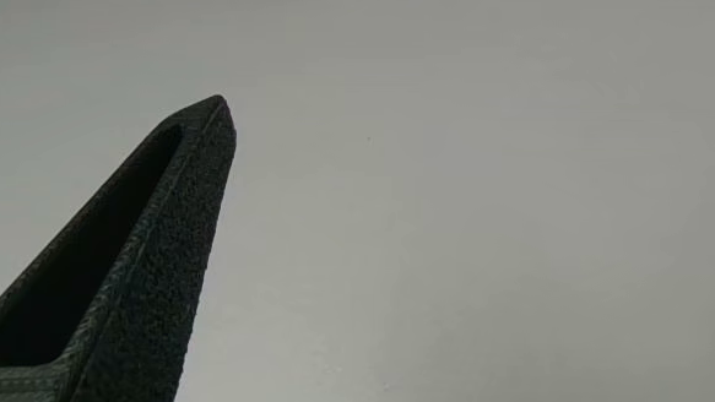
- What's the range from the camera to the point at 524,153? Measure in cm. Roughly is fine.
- 31 centimeters
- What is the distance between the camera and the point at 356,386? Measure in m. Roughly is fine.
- 0.25 meters
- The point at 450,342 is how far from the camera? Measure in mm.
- 255 millimeters
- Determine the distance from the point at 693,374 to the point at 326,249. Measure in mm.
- 132 millimeters
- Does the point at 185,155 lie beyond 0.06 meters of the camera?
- Yep
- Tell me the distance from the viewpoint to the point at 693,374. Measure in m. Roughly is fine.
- 0.23 meters
